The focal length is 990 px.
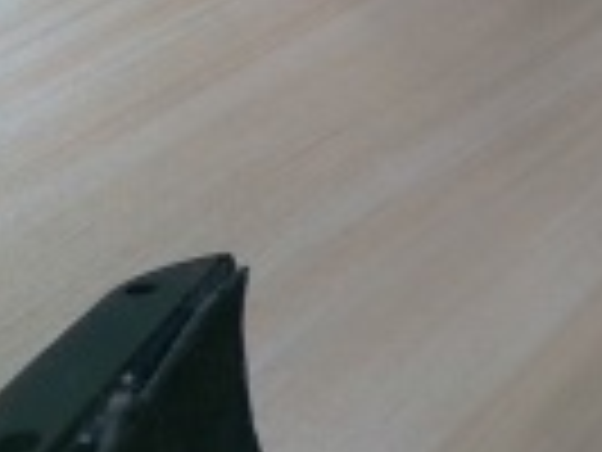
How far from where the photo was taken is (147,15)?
0.209 meters

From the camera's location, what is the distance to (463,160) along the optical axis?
0.185m

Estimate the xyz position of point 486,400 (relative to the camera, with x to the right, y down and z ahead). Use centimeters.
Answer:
(2.9, 2.7, 15.2)

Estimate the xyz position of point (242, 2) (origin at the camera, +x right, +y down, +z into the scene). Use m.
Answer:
(-0.011, -0.047, 0.213)

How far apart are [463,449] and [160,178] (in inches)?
2.85

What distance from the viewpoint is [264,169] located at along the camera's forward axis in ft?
0.600

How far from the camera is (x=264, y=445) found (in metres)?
0.147

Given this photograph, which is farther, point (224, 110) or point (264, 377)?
point (224, 110)

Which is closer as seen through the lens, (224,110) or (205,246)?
(205,246)

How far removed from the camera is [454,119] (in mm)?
193

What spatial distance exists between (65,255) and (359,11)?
0.084m

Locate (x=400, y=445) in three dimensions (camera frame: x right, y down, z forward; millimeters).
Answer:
(15, 33, 147)

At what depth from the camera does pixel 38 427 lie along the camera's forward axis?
73mm

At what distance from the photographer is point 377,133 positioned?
19.0 centimetres

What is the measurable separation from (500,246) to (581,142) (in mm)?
34

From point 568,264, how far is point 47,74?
0.337ft

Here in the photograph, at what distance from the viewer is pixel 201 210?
0.176 metres

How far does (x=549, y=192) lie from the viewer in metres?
0.181

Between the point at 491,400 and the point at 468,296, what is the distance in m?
0.020

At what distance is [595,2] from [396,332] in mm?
106
